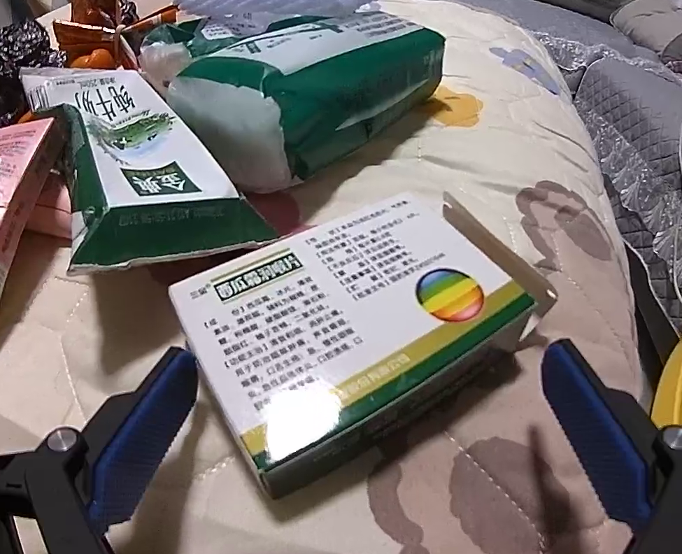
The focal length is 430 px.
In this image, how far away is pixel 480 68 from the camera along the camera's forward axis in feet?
1.03

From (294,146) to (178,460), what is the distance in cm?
12.3

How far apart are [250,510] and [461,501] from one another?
0.06 m

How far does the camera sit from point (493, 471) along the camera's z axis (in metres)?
0.11

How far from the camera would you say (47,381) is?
0.401 feet

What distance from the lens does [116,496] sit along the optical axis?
0.225 ft

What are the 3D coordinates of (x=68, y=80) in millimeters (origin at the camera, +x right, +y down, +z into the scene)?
(-149, -99, 179)

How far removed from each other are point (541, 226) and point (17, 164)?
24.1 centimetres

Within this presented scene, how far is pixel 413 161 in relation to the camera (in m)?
0.22

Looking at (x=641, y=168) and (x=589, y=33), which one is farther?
(x=589, y=33)

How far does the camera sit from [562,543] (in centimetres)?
10.0

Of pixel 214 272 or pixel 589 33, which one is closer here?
pixel 214 272

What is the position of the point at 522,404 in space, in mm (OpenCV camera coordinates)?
(59, 43, 129)

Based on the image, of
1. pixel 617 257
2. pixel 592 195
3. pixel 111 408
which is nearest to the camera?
pixel 111 408

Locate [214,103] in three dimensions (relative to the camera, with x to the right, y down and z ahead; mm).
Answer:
(-55, -73, 168)

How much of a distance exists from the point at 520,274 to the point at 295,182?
0.10 meters

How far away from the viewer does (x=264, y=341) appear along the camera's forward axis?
0.11m

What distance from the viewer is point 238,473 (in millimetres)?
109

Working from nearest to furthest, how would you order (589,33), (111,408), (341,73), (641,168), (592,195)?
1. (111,408)
2. (341,73)
3. (592,195)
4. (641,168)
5. (589,33)

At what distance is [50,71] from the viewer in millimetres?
177

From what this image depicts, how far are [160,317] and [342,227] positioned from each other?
7.3cm

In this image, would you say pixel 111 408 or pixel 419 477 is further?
pixel 419 477

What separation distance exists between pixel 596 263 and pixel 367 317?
0.446 feet
